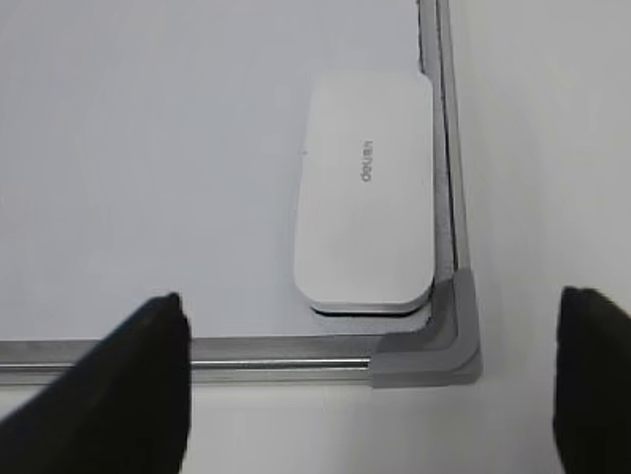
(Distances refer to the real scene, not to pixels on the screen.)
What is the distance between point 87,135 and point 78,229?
5.8 centimetres

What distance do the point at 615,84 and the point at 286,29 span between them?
0.616 feet

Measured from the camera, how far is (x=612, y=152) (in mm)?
383

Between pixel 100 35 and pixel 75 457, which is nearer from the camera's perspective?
pixel 75 457

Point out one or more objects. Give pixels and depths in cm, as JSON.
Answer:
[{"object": "eraser", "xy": [367, 189], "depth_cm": 34.4}]

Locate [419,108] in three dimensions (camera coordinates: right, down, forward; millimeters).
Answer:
(50, -62, 371)

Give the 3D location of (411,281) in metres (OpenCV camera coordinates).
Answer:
(0.040, 0.019, 0.324)

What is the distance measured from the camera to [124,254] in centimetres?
38.2

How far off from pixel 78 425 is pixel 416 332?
0.855 feet

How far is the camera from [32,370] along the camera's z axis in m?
0.36

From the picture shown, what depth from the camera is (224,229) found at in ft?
1.25

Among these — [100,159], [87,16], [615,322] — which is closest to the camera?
[615,322]

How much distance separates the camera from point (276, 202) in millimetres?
387

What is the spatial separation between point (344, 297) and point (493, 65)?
176 millimetres

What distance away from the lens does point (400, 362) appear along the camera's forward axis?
12.92 inches

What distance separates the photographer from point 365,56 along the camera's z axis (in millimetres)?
425

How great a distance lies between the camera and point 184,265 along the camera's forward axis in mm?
375

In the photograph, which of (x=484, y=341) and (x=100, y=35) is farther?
(x=100, y=35)
